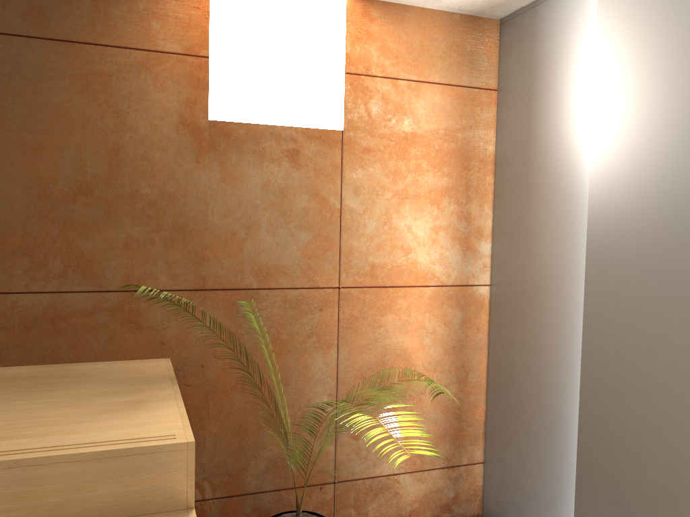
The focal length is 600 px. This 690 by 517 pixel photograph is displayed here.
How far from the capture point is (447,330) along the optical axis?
295cm

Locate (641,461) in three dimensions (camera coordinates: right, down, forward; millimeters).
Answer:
(997, 684, 2013)

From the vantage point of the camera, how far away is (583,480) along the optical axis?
7.26 ft

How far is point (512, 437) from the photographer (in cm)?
283

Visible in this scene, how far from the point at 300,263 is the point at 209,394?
69 cm

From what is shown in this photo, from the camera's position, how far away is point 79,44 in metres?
2.31

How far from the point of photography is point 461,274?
2.96m

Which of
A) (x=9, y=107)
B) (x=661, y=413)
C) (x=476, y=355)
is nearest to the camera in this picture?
(x=661, y=413)

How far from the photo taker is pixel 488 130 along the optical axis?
9.71ft

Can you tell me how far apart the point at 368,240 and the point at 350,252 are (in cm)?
10

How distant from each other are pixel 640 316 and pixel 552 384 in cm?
66

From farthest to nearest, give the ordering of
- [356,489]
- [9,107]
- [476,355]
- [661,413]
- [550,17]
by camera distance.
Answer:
[476,355]
[356,489]
[550,17]
[9,107]
[661,413]

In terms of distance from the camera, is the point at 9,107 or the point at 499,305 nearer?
the point at 9,107

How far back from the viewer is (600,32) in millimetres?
2134

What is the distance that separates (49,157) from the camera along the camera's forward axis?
2.30 metres

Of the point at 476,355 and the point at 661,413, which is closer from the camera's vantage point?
the point at 661,413

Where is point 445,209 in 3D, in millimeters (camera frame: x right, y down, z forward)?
(486, -241, 2903)

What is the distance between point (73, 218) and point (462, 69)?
1881mm

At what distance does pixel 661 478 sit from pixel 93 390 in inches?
74.9

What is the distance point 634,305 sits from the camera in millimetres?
2029

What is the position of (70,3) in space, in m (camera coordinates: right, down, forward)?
(-1.05, -0.98, 2.30)

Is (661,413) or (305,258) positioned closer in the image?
(661,413)

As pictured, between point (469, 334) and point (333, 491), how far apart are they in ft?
3.29
